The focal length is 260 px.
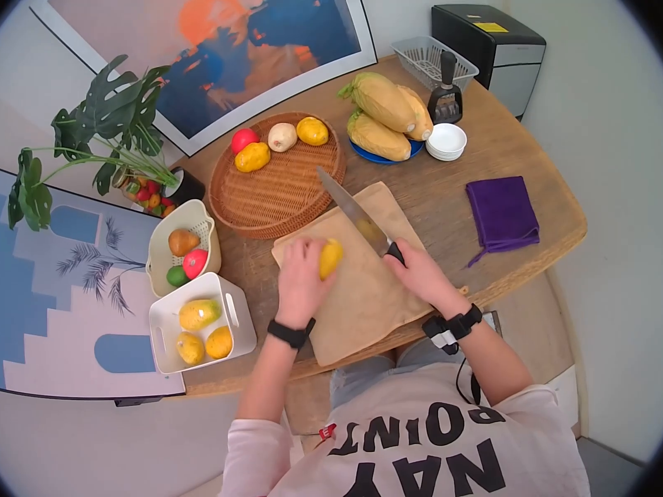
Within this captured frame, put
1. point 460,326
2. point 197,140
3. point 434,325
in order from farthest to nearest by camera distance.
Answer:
point 197,140 > point 434,325 > point 460,326

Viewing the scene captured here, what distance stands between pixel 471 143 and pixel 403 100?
228 mm

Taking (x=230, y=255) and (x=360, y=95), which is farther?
(x=230, y=255)

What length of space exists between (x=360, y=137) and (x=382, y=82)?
0.430 feet

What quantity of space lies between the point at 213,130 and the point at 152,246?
1.405 feet

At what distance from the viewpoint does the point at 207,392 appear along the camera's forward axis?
0.468 meters

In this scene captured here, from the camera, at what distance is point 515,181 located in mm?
429

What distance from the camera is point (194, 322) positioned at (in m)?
0.471

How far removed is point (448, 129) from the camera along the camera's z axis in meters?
0.464

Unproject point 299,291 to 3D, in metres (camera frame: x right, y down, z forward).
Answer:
(-0.048, 0.065, 0.379)

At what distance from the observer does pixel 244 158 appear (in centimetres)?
56.6

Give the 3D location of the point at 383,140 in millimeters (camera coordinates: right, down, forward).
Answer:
(105, -215, 470)

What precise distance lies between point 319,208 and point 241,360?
14.41 inches

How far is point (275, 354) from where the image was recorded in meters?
0.350

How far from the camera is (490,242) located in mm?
425

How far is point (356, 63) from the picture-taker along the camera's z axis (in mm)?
650

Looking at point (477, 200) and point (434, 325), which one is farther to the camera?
point (477, 200)

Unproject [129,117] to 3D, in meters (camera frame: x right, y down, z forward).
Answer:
(-0.323, -0.215, 0.273)

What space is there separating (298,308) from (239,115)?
67.4cm

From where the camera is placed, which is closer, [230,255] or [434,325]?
[434,325]

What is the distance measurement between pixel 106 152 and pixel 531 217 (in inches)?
40.34

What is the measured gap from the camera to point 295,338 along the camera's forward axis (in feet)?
1.208

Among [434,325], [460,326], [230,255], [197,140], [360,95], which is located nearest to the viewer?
[460,326]
